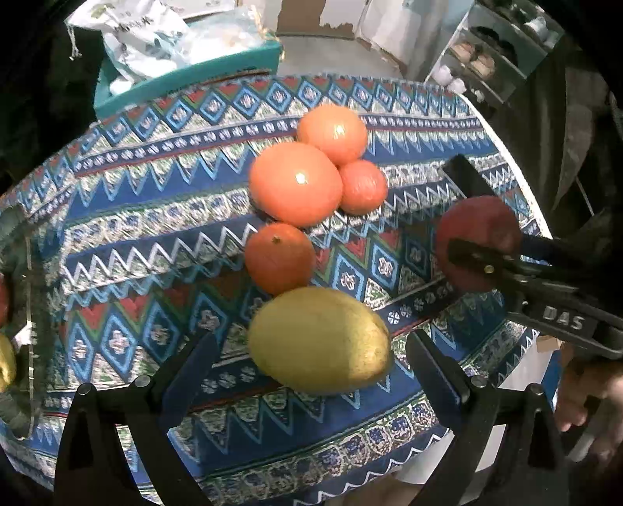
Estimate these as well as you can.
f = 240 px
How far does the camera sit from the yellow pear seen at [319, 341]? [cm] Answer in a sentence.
The depth of the yellow pear seen at [319, 341] is 10.8 centimeters.
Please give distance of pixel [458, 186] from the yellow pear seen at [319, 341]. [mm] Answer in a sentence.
The actual distance between pixel [458, 186] and the yellow pear seen at [319, 341] is close to 255 millimeters.
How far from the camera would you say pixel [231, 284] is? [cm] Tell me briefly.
The distance between the lens and pixel [231, 284] is 16.4 centimeters.
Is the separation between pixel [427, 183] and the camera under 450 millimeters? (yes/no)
Yes
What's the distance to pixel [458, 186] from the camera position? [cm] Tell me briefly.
The camera sees pixel [458, 186] at a depth of 24.0 centimeters.
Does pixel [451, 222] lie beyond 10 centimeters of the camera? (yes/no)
Yes
